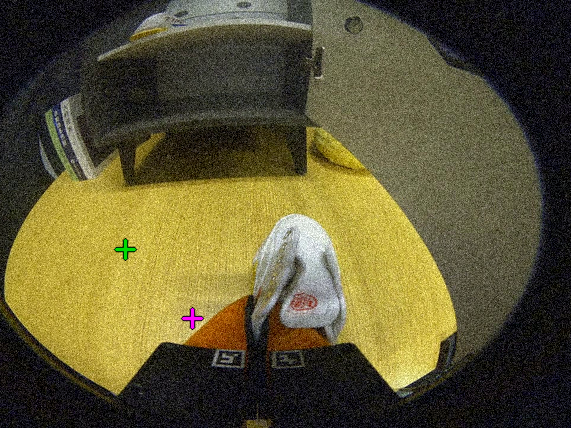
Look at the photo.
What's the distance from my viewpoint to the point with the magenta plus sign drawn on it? approx. 152 mm
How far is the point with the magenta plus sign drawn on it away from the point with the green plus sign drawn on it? approx. 145 mm
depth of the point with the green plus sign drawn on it approx. 192 mm
